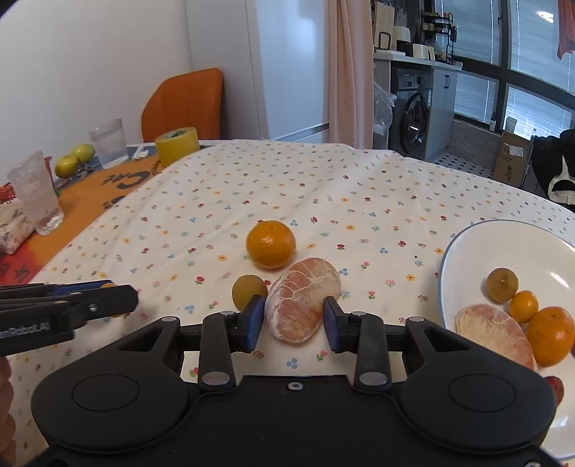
spatial distance the yellow tape roll at [178, 146] to the round orange mandarin at [270, 244] (inches) = 12
closer to viewer the peeled pink pomelo segment vs the white ceramic bowl = peeled pink pomelo segment
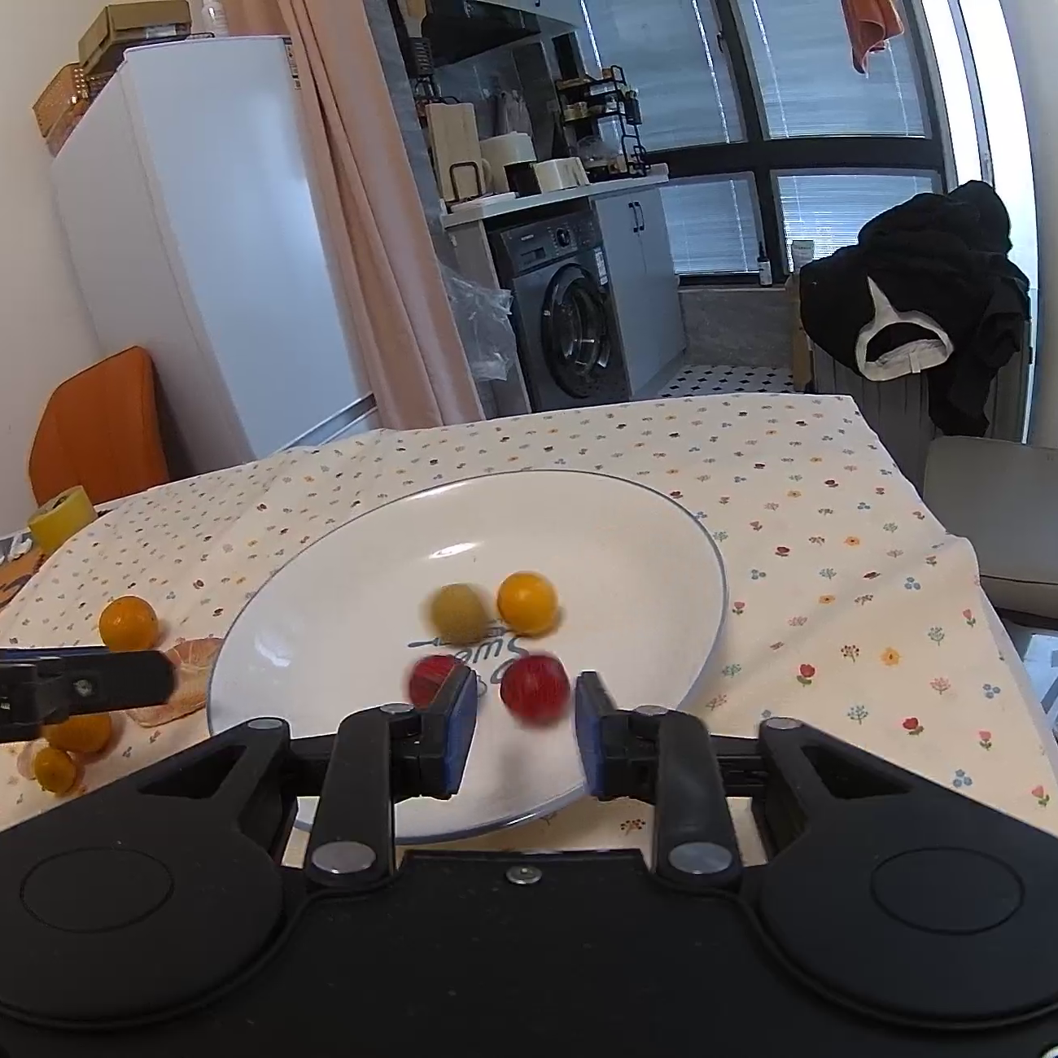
spatial distance the white plate at [360, 554] to the small orange fruit at [528, 602] (inches) = 4
closer to viewer the blurred red fruit at [535, 688] vs the white plate = blurred red fruit
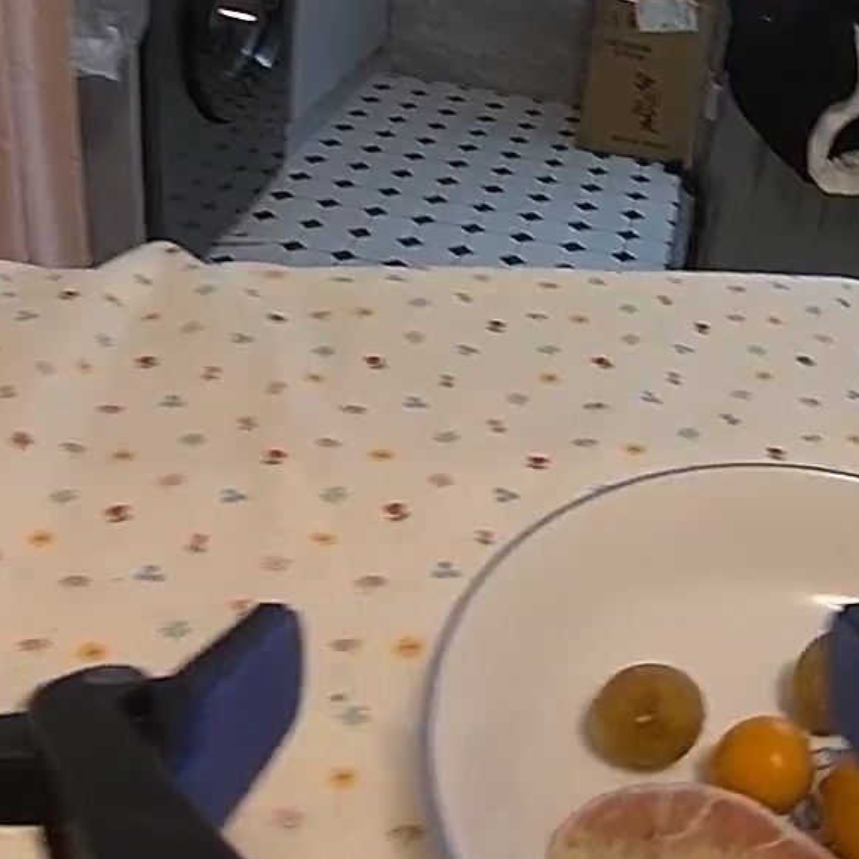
closer to viewer the greenish round fruit vs the white plate = greenish round fruit
